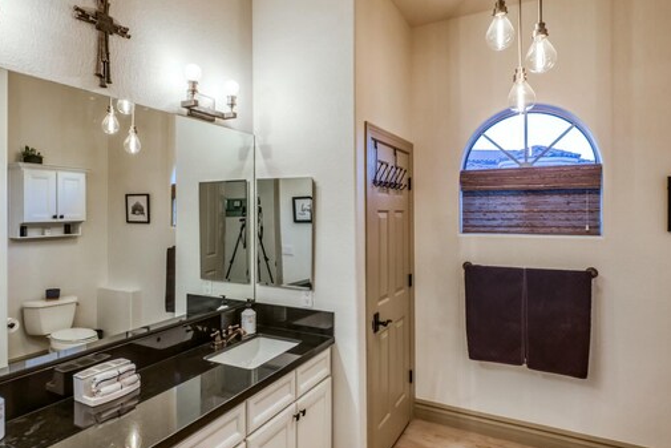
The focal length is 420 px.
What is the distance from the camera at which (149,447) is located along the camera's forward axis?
1.24m

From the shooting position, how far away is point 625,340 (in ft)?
9.20

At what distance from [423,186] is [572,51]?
4.34ft

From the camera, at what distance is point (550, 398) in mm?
2979

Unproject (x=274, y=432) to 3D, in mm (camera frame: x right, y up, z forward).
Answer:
(-282, -955, 1868)

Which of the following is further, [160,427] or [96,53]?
[96,53]

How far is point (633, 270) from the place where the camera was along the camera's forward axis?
279 centimetres

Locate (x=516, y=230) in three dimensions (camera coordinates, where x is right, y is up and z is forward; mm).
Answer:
(1300, -52, 3093)

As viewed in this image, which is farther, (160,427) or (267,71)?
(267,71)

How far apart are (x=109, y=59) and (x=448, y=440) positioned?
3204 mm

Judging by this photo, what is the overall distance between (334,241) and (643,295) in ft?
6.66

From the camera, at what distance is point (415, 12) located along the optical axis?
318 centimetres

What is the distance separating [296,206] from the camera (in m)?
2.57

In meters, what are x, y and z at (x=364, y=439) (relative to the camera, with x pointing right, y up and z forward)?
(0.17, -1.28, 2.45)

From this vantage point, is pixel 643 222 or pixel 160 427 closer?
pixel 160 427

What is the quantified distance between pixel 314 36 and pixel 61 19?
1336 millimetres

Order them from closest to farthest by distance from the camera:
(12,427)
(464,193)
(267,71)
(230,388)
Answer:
(12,427) < (230,388) < (267,71) < (464,193)

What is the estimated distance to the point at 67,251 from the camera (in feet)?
5.51

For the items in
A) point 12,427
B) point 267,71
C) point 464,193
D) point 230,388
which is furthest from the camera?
point 464,193

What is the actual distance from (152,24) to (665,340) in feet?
11.5

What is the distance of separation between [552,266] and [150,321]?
2.62 meters

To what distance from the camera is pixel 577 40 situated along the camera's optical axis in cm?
296

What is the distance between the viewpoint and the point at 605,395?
2843mm
